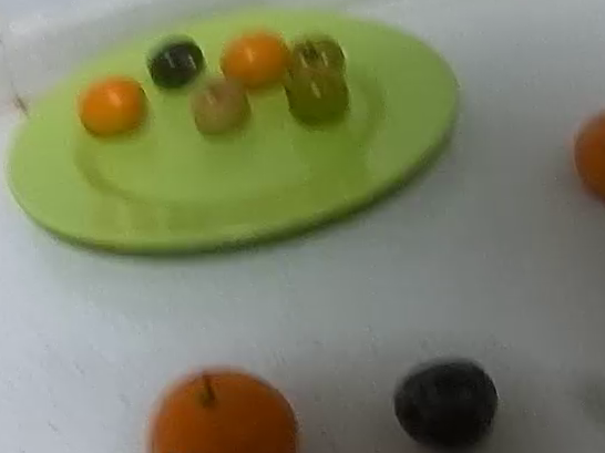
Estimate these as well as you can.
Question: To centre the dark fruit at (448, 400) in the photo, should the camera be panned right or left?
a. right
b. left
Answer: a.

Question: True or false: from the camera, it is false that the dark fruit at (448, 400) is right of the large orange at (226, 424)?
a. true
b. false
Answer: b.

